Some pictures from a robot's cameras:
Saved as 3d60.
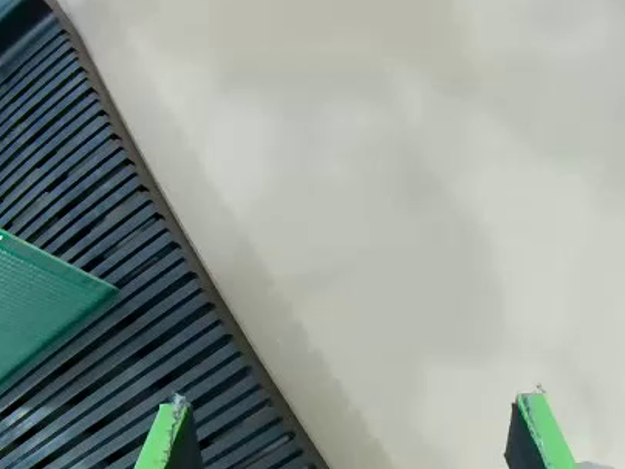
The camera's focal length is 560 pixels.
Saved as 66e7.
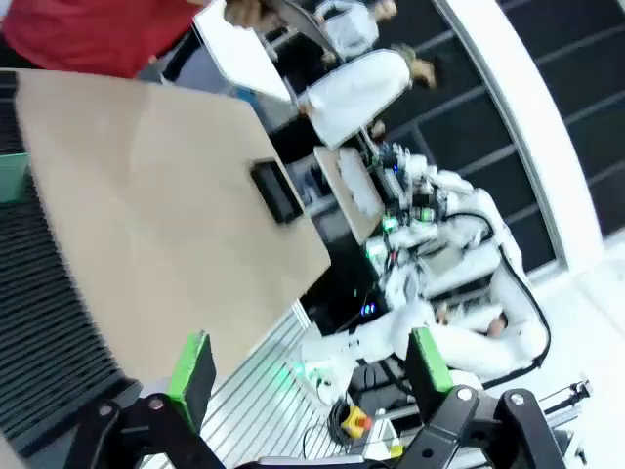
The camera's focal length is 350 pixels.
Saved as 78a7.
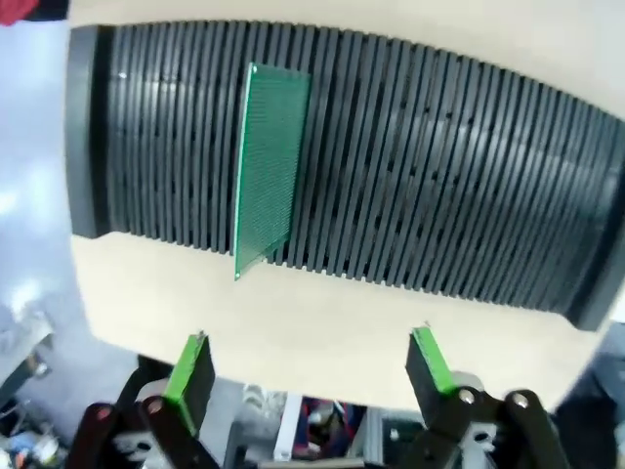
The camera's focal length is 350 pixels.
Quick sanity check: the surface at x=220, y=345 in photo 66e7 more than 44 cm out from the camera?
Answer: Yes
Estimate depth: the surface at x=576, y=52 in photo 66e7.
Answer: 335.3 cm
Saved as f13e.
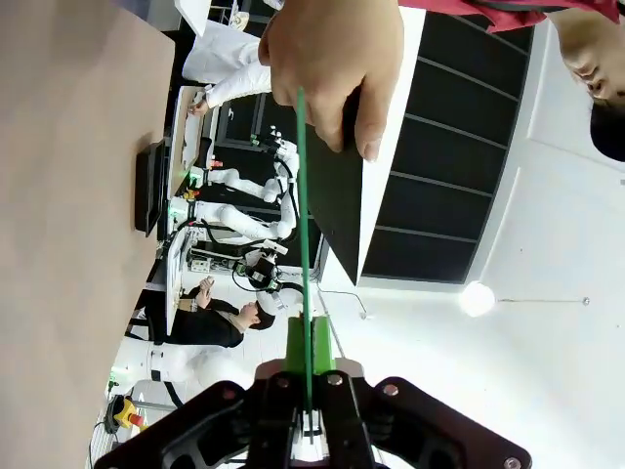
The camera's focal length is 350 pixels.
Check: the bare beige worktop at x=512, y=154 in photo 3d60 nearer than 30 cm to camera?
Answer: Yes
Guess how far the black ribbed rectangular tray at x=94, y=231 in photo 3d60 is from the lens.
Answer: 25.3 cm
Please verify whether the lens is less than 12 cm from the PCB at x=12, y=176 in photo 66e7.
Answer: No
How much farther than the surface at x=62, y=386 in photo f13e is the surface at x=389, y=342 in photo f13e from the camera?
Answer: 421.0 cm
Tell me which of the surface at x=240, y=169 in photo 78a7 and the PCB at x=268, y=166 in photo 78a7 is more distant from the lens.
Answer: The PCB at x=268, y=166 in photo 78a7
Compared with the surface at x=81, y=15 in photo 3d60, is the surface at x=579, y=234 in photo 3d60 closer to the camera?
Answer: Yes
